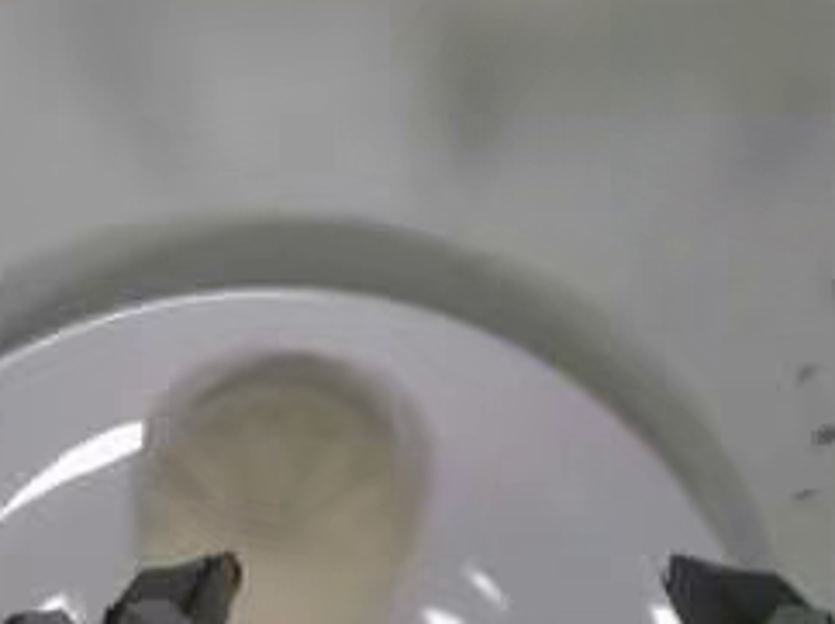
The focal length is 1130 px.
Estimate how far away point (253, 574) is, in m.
0.337
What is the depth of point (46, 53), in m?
0.340
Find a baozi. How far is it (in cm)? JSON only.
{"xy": [277, 463], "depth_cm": 33.6}
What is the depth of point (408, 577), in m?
0.343
